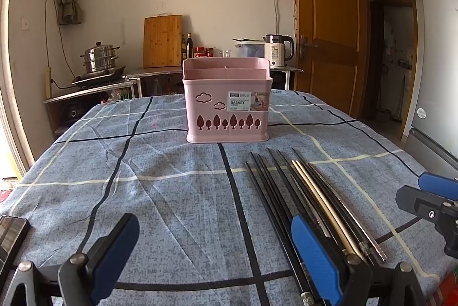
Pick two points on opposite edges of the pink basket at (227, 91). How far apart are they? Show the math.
Actual size ≈ 13.9 cm
Edge pixels: (185, 100), (269, 100)
Size in the image = 269 - 185 = 84 px
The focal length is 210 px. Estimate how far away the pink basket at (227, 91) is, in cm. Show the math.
Depth = focal length * actual size / size in the image = 210 * 13.9 / 84 = 34.8 cm
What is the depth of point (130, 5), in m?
1.279
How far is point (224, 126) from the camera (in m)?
0.356
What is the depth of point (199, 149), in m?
0.337
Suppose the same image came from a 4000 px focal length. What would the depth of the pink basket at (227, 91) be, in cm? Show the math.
Depth = focal length * actual size / size in the image = 4000 * 13.9 / 84 = 661.9 cm
